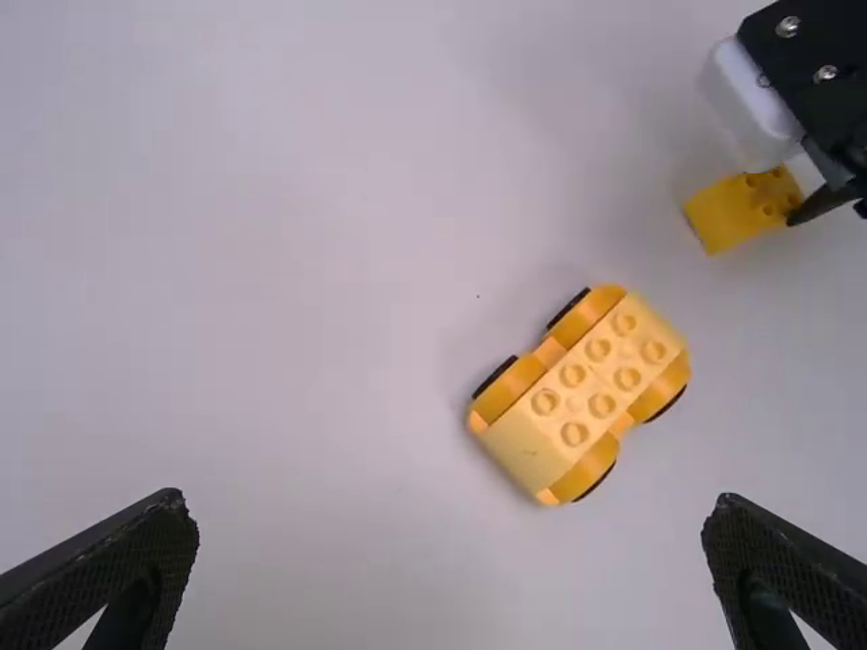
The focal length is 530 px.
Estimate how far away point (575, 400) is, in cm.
20.2
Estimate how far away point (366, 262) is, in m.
0.255
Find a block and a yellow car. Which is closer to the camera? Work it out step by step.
Block: at (745, 206), depth ≈ 25.6 cm
Yellow car: at (552, 413), depth ≈ 19.9 cm
Comparison: 19.9 < 25.6
Answer: yellow car
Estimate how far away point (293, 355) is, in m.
0.238
